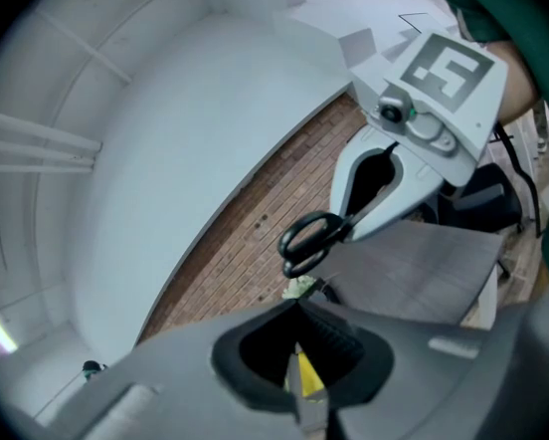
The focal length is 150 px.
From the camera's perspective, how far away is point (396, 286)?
0.34 m

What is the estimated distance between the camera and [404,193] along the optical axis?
0.10m

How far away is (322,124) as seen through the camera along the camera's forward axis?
88.9 cm

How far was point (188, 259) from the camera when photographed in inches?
40.38

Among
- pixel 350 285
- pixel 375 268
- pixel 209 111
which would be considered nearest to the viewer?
pixel 375 268

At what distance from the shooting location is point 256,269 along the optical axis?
0.99 m

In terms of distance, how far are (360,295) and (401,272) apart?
0.525ft

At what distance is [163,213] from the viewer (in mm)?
871

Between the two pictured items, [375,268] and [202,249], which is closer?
[375,268]

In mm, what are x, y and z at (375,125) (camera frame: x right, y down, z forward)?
(95, -93, 114)

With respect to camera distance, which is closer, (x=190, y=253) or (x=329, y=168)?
(x=329, y=168)

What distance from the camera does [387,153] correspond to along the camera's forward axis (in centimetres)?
11.3

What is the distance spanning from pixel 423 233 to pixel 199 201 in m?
1.06

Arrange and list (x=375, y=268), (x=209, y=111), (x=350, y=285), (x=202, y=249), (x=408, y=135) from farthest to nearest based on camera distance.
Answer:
(x=202, y=249) → (x=209, y=111) → (x=350, y=285) → (x=375, y=268) → (x=408, y=135)

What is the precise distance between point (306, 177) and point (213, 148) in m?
0.59

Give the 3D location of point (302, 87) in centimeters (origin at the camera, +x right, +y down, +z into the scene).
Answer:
(15.9, -83.2, 75.4)

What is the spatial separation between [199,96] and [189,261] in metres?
1.15

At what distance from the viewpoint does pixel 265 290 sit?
100.3cm

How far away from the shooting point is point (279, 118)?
2.561 feet

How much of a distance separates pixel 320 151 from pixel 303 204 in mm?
367

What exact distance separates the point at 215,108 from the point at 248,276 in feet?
3.68

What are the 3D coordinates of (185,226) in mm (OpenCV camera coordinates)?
(-550, 37, 867)

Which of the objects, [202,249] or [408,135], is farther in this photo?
[202,249]
